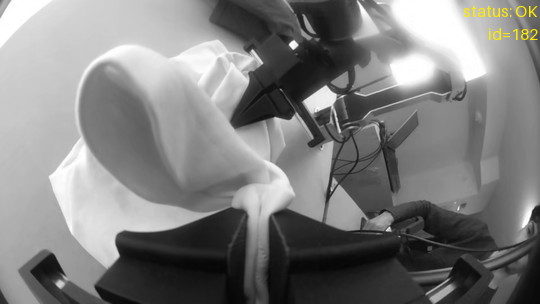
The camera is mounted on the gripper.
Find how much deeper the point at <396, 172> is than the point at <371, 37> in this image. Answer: ~84.5 centimetres
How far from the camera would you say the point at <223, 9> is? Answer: ~30.4 centimetres
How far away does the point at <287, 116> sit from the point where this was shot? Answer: ~22.2 centimetres
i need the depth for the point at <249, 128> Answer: ~26.4 centimetres
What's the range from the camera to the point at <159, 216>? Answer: ~20.1 centimetres
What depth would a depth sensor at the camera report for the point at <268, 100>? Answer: ~21.7 centimetres
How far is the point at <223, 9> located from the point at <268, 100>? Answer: ~25.8 centimetres
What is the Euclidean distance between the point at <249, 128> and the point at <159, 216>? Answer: ~16.4 centimetres
